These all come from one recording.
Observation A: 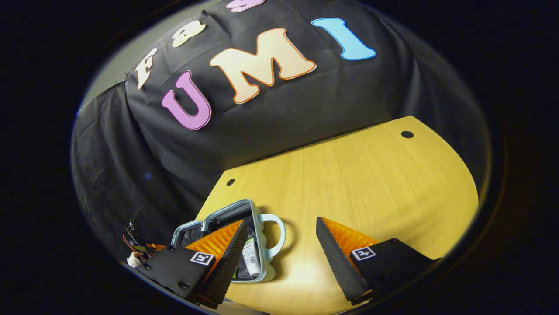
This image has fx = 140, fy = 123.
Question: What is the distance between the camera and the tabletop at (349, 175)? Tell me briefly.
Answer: That's 411 millimeters.

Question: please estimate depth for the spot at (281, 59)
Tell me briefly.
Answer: 387 millimeters or so.

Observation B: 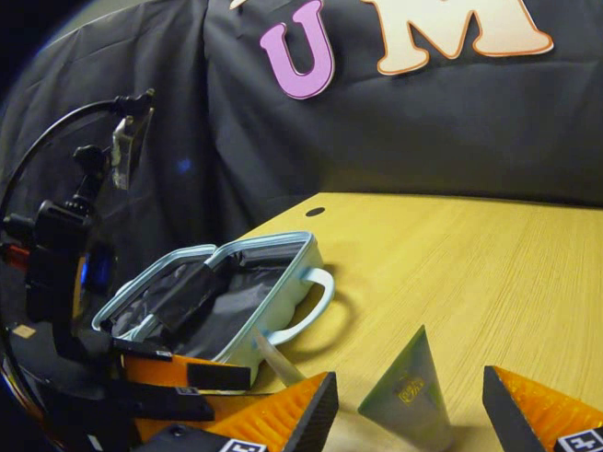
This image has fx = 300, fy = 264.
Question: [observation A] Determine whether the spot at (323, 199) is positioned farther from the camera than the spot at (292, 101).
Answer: nope

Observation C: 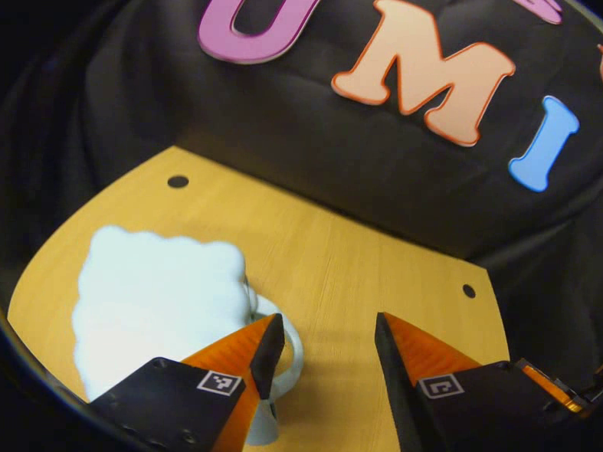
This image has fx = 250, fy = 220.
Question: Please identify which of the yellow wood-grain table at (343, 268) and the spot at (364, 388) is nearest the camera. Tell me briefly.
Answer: Closer: the spot at (364, 388)

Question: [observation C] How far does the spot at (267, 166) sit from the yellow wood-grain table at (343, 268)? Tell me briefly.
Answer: Roughly 339 millimeters in a straight line.

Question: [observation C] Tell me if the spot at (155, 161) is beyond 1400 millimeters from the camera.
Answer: nope

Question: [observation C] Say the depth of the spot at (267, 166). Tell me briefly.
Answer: About 599 millimeters.

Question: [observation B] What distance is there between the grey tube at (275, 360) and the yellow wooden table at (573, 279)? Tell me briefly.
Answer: Around 368 millimeters, point to point.

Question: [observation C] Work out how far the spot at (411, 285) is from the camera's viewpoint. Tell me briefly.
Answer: Depth: 530 millimeters.

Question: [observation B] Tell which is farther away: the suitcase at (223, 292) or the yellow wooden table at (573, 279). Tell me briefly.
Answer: Farther: the suitcase

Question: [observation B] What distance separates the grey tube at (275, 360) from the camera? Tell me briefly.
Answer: 222 millimeters, roughly.

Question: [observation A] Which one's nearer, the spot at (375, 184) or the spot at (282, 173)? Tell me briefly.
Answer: The spot at (375, 184) is closest.

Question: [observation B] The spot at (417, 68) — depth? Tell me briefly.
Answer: 490 millimeters.

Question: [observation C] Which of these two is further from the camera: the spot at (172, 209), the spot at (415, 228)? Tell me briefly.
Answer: It would be the spot at (415, 228).

